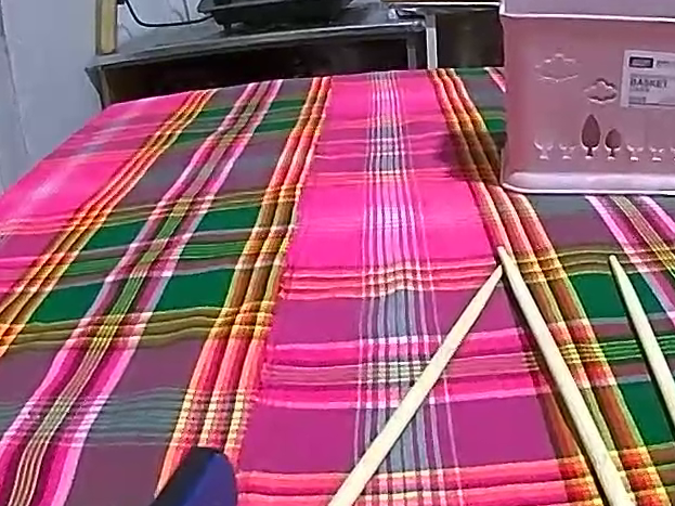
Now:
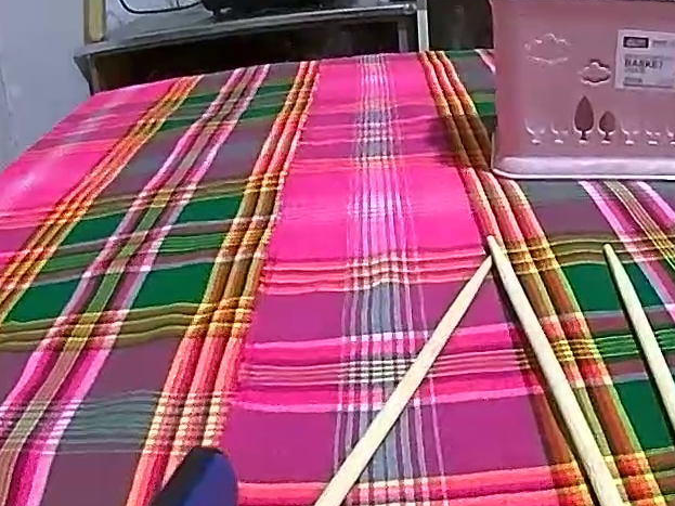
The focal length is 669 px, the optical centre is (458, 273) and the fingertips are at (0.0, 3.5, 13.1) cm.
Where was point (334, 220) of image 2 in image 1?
[349, 230]
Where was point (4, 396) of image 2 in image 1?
[31, 392]
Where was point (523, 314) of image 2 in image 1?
[532, 319]
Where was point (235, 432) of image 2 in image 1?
[258, 427]
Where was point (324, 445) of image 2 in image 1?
[343, 440]
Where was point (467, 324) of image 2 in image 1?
[479, 329]
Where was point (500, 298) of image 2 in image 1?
[510, 305]
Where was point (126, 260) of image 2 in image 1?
[148, 265]
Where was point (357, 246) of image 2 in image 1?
[371, 255]
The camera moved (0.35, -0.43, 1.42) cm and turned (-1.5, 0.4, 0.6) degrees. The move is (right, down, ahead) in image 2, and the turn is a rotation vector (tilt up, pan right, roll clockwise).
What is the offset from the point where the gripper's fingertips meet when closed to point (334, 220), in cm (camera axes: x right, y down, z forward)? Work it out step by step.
Same point in image 1: (349, 230)
Lens distortion: too large to triangulate
Estimated depth ≈ 34.5 cm
Right of the camera = (x - centre x) · depth / focal length = (334 - 458) · 34.5 / 669 = -6.4 cm
Down from the camera = (y - centre y) · depth / focal length = (220 - 273) · 34.5 / 669 = -2.7 cm
Offset = (right, down, depth) - fingertips = (-6.4, -2.7, 34.5) - (0.0, 3.5, 13.1) = (-6.4, -6.2, 21.4) cm
Between the fingers? no
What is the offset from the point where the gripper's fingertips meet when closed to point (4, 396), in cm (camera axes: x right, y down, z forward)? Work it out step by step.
Same point in image 1: (31, 392)
Lens distortion: too large to triangulate
Estimated depth ≈ 22.3 cm
Right of the camera ≈ -18.4 cm
Down from the camera ≈ 5.0 cm
Offset = (right, down, depth) - fingertips = (-18.4, 5.0, 22.3) - (0.0, 3.5, 13.1) = (-18.4, 1.5, 9.2) cm
Between the fingers? no
